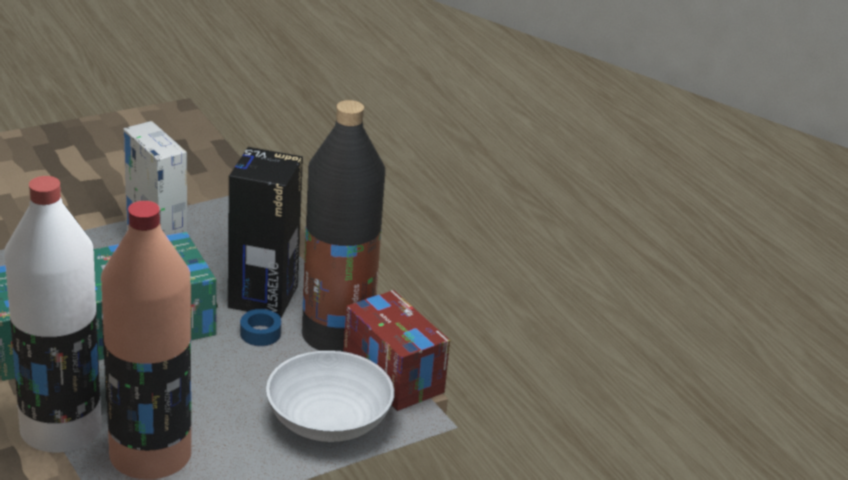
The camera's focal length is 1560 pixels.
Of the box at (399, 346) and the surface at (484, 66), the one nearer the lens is the box at (399, 346).
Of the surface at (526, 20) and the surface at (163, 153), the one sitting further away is the surface at (526, 20).
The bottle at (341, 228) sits 1.76 meters from the camera.
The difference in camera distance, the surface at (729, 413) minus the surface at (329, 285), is 1.51 meters.
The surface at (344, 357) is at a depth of 1.79 meters.
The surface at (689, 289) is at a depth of 3.70 meters.
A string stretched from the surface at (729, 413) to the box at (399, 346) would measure 1.72 meters.
